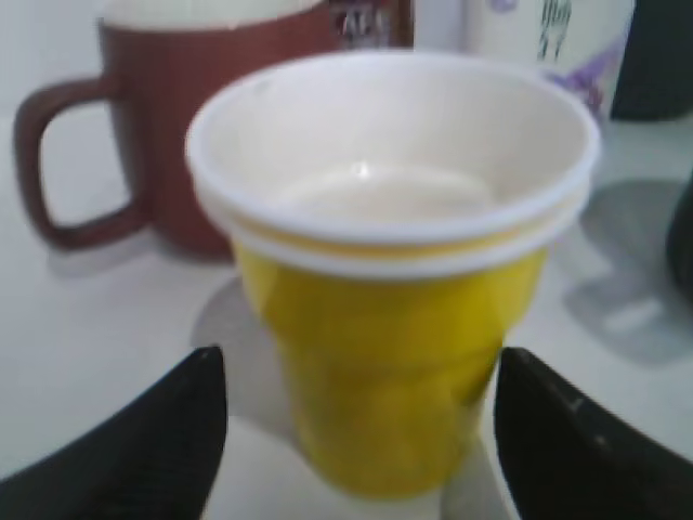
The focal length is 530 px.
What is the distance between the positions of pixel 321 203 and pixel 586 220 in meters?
0.133

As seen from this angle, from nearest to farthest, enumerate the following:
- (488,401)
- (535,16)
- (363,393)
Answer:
(363,393) → (488,401) → (535,16)

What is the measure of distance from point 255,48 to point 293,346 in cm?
9.8

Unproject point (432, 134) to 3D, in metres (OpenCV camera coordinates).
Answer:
(0.019, -0.024, 0.119)

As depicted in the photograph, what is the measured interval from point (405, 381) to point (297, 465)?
0.171 feet

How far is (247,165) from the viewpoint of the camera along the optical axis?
105 mm

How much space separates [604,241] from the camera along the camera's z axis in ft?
0.640

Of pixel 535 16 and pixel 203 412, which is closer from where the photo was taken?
pixel 203 412

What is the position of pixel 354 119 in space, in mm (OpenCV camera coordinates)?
(2, -27, 119)

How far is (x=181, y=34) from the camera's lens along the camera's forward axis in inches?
5.92

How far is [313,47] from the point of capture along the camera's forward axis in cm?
17.1

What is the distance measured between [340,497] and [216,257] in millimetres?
101

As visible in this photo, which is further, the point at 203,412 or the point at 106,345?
the point at 106,345

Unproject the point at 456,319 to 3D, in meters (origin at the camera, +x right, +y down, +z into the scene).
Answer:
(0.018, 0.012, 0.086)

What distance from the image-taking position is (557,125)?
101mm

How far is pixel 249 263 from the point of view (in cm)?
9.0

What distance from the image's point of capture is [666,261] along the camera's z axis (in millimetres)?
183

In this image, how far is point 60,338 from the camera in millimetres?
170

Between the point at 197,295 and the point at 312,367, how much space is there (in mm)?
96

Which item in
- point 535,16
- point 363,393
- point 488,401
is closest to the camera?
point 363,393

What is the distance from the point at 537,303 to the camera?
170 millimetres

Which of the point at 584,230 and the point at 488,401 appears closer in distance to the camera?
the point at 488,401

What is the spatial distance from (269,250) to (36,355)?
0.121 metres
